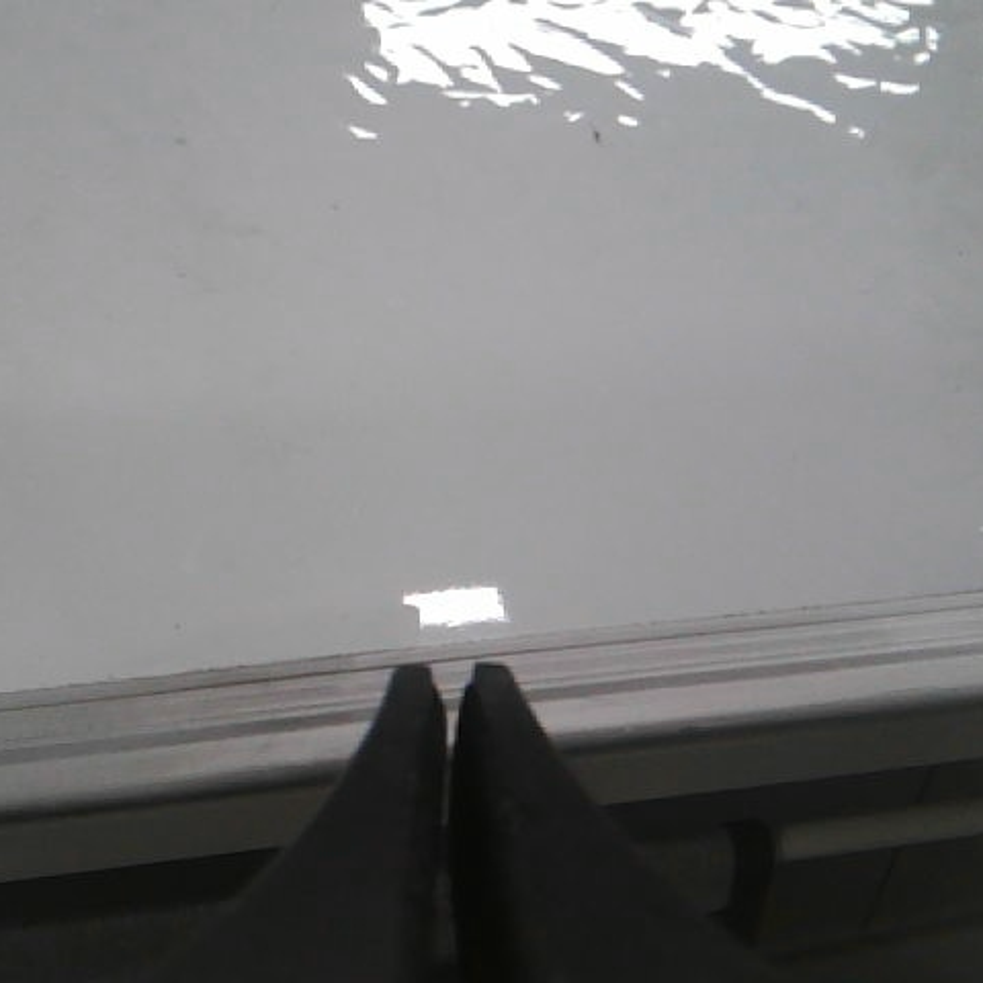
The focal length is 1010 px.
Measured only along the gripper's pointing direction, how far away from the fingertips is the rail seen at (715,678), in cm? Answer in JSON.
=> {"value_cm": 5.9}
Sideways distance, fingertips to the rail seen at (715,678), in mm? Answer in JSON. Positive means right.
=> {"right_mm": 49}
